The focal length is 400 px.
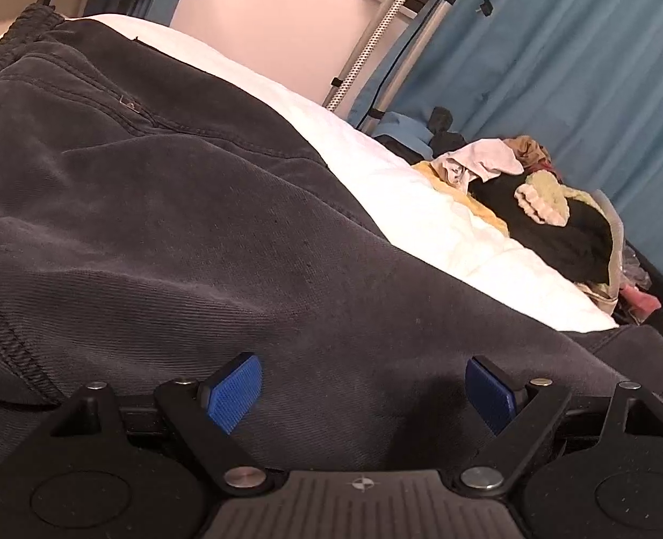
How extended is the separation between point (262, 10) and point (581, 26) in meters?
1.177

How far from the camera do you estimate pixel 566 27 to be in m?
1.030

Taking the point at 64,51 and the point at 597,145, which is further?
the point at 597,145

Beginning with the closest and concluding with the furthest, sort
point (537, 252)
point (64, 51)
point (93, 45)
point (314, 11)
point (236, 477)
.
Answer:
point (236, 477)
point (64, 51)
point (93, 45)
point (537, 252)
point (314, 11)

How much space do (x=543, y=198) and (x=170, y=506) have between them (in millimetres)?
1127

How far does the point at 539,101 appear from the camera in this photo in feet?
3.954

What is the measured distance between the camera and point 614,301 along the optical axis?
101.2cm

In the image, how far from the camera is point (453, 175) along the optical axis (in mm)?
1032

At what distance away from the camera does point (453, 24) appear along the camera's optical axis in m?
1.129

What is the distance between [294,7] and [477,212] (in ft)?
3.361

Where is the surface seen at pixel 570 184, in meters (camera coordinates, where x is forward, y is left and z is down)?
(1.329, -0.911, -0.326)

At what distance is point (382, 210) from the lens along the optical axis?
1.226 ft

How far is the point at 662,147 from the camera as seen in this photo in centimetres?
109.9

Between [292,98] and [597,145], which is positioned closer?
[292,98]

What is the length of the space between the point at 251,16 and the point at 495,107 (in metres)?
0.987

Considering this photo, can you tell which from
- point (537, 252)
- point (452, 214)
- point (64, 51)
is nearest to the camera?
point (64, 51)

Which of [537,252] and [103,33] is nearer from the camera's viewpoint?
[103,33]

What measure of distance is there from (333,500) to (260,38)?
5.344 feet

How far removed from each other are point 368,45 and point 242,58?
617 mm

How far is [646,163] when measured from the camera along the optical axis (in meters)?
1.164

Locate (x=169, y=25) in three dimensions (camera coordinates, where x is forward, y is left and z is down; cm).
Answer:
(139.5, 71.3, -102.9)

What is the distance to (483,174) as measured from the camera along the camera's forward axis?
1.031m

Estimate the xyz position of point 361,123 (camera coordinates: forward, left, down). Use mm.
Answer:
(1132, -83, -427)
